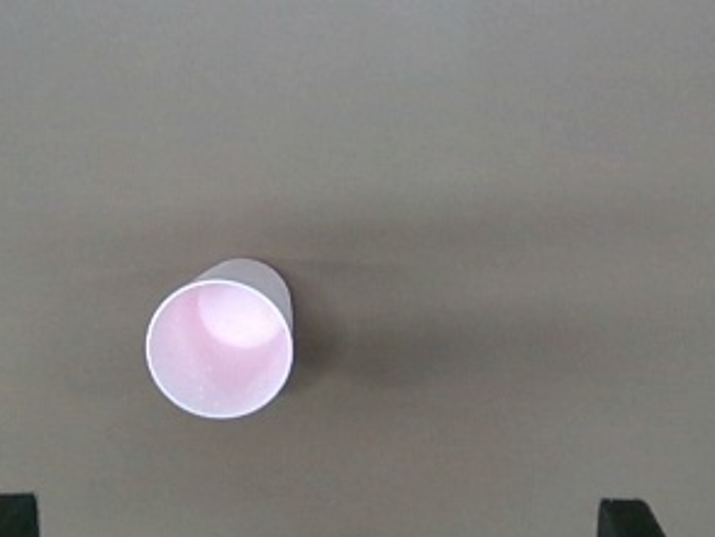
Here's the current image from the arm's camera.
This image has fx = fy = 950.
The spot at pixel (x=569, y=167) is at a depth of 553 millimetres.
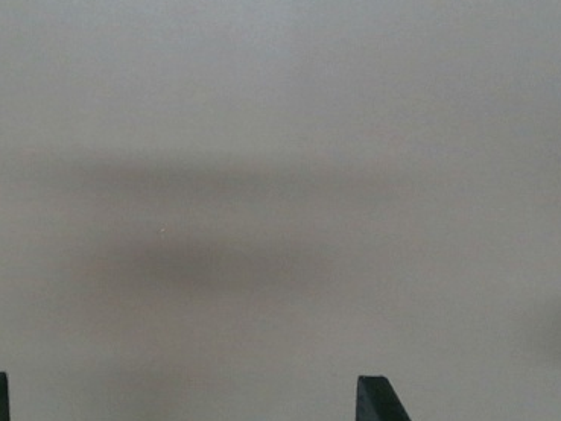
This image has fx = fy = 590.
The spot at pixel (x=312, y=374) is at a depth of 625 millimetres.
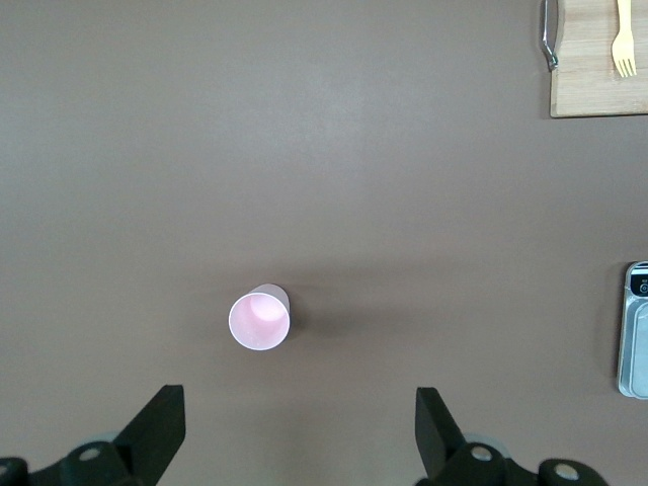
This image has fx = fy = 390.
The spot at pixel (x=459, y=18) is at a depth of 507 millimetres.
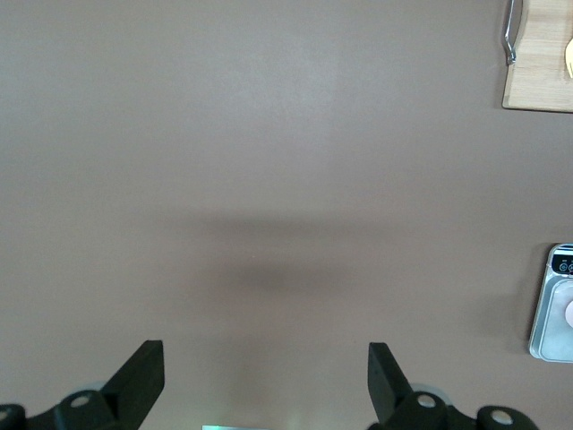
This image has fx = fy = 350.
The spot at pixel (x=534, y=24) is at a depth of 491 millimetres.
